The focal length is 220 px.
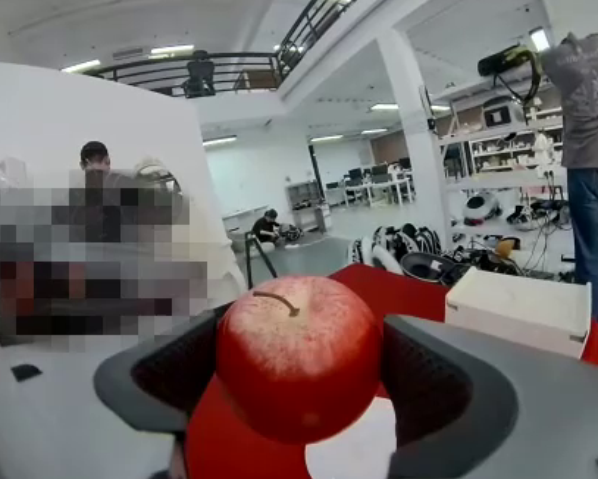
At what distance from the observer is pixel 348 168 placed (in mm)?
6151

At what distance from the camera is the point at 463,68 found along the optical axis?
2885mm

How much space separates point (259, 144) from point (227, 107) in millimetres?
1508

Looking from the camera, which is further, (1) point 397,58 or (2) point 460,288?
(1) point 397,58

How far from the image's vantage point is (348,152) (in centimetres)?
601.4

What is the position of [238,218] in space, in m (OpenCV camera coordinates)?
(-1.240, -0.426, 4.441)

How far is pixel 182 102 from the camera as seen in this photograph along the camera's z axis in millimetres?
1739

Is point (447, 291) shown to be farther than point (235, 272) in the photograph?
No

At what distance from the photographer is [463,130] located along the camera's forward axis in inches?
62.72

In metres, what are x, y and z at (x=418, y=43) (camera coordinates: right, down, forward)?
(1.676, -2.670, 2.136)

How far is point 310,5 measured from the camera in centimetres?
219.3

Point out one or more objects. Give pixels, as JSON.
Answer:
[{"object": "white plate", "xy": [357, 459]}, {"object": "apple", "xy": [297, 353]}]

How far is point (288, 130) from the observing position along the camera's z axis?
15.813 feet

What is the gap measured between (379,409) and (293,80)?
12.679ft

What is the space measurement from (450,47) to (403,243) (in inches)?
125.27

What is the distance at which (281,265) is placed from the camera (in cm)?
334.2

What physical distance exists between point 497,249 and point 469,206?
579 millimetres

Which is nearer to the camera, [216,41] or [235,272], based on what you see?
[235,272]
